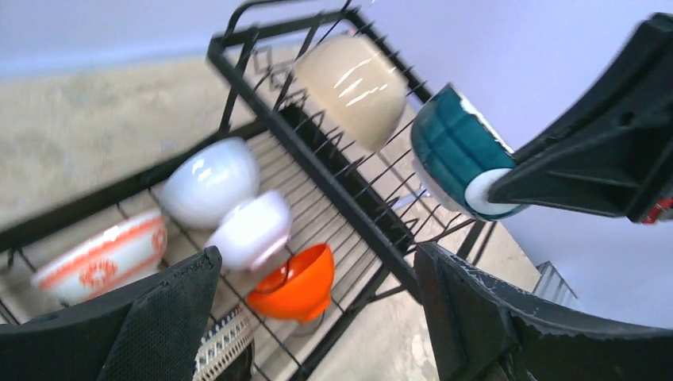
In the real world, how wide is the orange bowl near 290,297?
8.8 cm

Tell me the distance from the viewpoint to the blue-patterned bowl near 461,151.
22.4 cm

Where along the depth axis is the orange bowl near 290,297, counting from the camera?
34.8 cm

